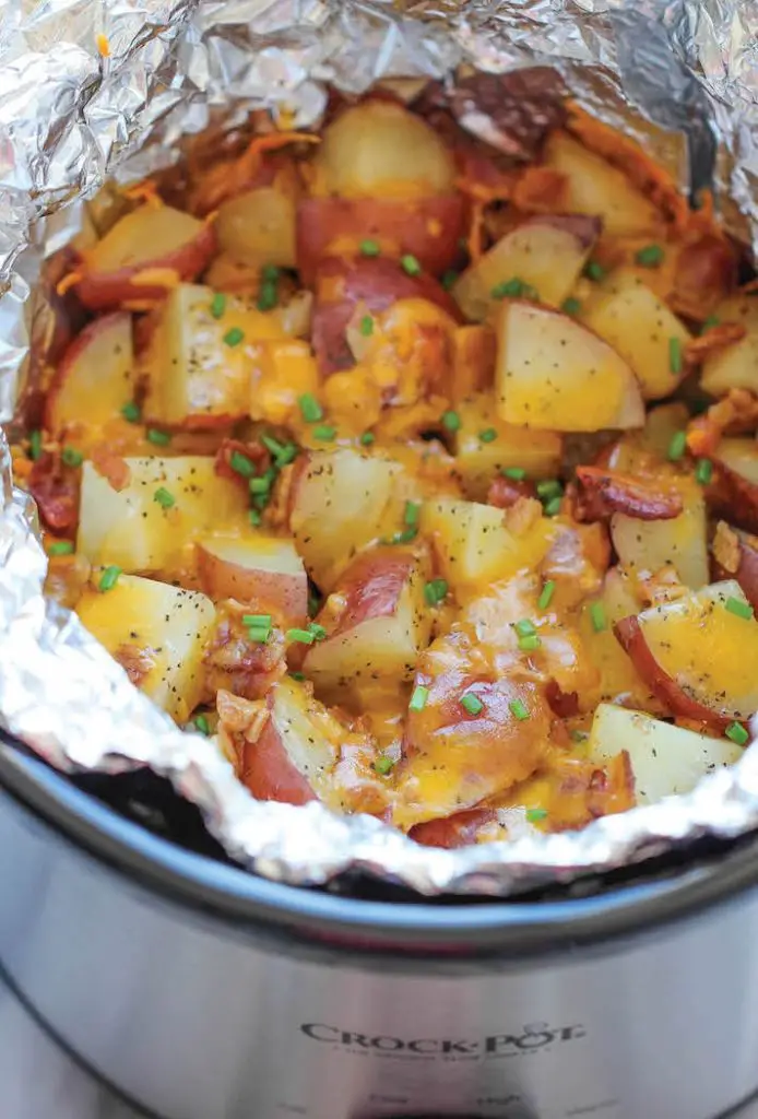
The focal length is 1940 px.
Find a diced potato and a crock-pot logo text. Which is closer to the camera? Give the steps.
Diced potato: at (147, 518), depth ≈ 47.0 cm
Crock-pot logo text: at (449, 1044), depth ≈ 39.4 cm
Depths: 39.4 < 47.0
Closer to the camera: crock-pot logo text
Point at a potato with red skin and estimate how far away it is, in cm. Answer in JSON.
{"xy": [379, 227], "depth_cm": 50.2}
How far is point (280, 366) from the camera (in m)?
0.492
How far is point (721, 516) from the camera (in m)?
0.496
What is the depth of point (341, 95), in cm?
49.8
